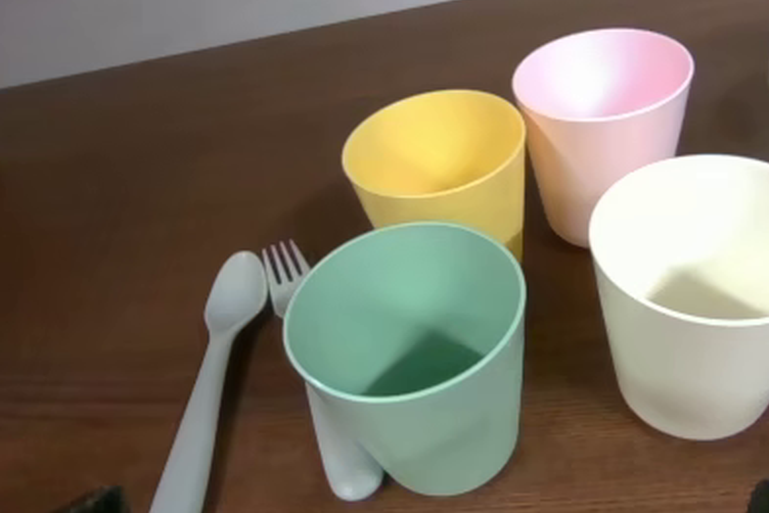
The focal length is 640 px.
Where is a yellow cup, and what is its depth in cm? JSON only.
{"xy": [435, 149], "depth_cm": 29.8}
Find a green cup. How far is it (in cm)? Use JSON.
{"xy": [404, 318], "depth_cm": 25.1}
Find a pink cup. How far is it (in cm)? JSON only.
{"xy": [599, 83], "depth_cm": 31.0}
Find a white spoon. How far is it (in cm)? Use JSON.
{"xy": [239, 290], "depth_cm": 33.2}
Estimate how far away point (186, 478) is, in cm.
26.2
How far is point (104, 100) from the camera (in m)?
0.558
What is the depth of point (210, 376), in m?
0.297
